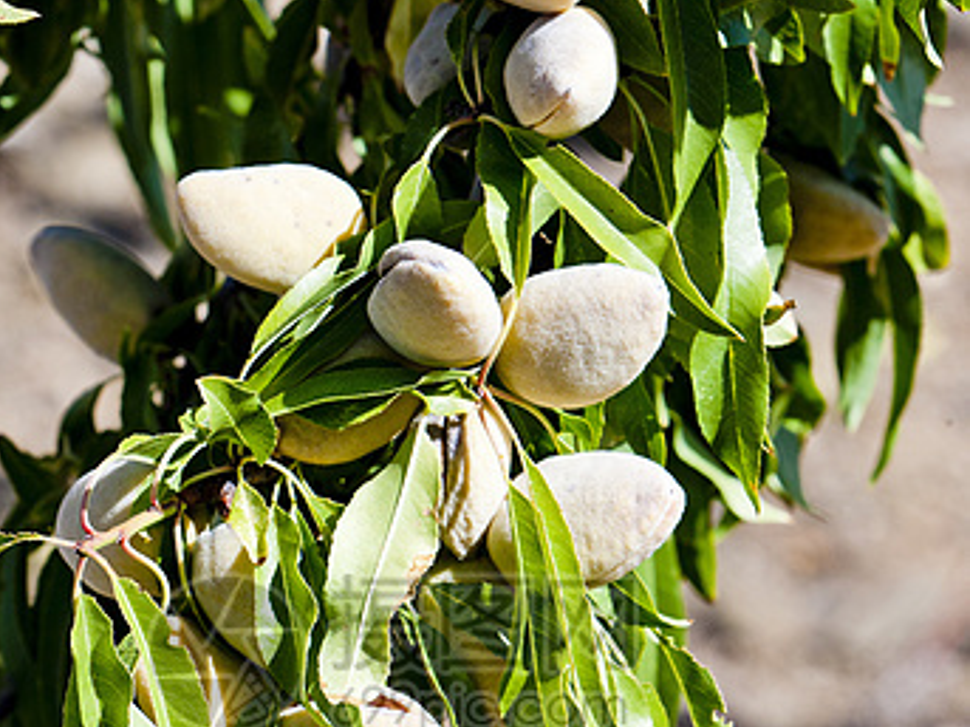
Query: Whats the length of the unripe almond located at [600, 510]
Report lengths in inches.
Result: 1.6 inches
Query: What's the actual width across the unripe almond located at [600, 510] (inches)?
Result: 1.0 inches
